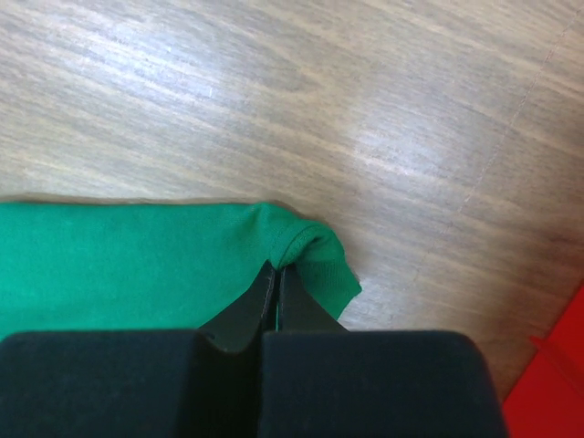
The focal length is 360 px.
The camera sees pixel (x=353, y=32) at a depth of 12.6cm.
The camera sees pixel (x=363, y=169) at a depth of 14.0cm.
The camera sees pixel (x=59, y=25) at a depth of 13.0cm.
The camera sees pixel (x=222, y=218) at a depth of 14.7cm.
The camera sees pixel (x=130, y=97) at a depth of 13.7cm.
The camera sees pixel (x=425, y=90) at a depth of 13.0cm.
Pixel (x=75, y=265) has a depth from the camera of 15.5cm.
